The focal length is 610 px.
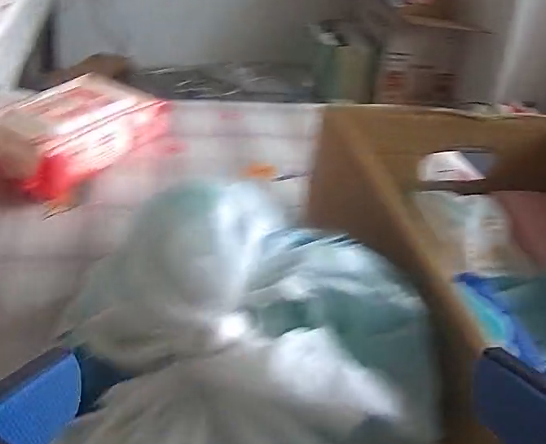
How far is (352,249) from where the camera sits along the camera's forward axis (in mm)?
329

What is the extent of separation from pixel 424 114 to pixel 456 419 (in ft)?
0.96

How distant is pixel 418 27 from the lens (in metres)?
1.76

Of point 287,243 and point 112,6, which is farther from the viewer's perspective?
point 112,6

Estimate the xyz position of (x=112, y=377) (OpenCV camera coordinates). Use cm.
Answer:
(-8.7, 8.5, 31.5)

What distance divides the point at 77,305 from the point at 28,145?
194mm

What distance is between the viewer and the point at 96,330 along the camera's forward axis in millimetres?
322

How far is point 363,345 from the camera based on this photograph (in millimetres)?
287

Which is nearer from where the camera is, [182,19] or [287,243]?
[287,243]

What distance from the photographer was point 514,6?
62.52 inches

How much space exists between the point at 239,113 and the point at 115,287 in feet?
1.36

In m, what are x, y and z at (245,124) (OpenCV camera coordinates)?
(-0.031, -0.112, 0.691)

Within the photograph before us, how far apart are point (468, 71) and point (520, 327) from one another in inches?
63.42

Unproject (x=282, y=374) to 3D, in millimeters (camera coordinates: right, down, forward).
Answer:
(4, 66, 260)

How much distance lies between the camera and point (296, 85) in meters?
1.99

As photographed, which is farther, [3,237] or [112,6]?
[112,6]

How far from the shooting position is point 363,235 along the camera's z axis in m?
0.39

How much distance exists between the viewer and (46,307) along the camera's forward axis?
414 millimetres

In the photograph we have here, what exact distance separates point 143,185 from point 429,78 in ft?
5.08

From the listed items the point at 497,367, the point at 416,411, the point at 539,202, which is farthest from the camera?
the point at 539,202

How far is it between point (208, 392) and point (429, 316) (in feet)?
0.39

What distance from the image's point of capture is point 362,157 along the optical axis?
403 mm

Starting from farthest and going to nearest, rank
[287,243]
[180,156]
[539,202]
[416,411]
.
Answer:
[180,156] → [539,202] → [287,243] → [416,411]
